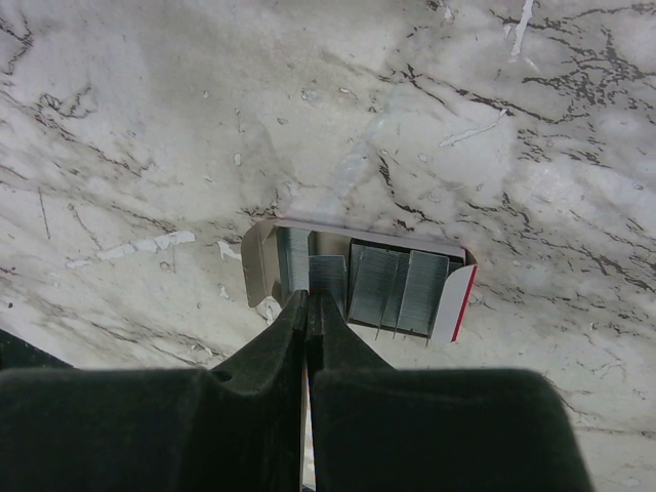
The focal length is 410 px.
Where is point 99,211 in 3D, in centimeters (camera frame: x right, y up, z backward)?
(-10.3, 1.6, -17.9)

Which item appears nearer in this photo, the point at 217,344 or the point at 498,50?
the point at 498,50

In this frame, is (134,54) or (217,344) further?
(217,344)

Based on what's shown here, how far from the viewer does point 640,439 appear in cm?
16.7

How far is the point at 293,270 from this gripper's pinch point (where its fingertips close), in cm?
1.7

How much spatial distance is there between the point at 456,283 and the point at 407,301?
0.02 m

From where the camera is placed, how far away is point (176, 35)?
123 mm

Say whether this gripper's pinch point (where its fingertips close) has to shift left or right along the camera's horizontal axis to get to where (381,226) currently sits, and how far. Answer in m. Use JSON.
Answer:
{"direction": "right", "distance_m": 0.025}

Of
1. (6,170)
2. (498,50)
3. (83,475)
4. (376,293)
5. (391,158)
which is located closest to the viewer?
(83,475)

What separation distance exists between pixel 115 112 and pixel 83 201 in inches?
2.10

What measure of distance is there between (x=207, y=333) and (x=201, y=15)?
148 mm

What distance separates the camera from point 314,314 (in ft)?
0.38

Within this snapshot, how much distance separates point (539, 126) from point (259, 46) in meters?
0.08

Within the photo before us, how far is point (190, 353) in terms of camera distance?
22.6 centimetres

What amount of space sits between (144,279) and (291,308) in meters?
0.11

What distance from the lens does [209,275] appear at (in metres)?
0.18

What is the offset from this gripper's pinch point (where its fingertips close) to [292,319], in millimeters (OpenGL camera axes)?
(-3, -1, 38)

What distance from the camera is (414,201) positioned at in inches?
5.27

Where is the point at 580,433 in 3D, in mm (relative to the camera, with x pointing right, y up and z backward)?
(110, -81, -175)

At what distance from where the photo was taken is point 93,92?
144mm

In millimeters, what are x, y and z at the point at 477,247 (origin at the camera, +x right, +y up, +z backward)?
(50, 0, -137)

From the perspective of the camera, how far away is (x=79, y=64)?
0.14 metres

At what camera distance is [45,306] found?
0.24 metres

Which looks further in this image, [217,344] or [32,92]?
[217,344]

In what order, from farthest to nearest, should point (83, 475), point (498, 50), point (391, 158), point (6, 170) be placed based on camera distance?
point (6, 170) → point (391, 158) → point (498, 50) → point (83, 475)

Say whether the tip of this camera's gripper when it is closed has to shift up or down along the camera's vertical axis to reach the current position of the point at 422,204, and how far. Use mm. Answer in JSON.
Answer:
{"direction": "up", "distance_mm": 33}

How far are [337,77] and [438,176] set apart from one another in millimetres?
43
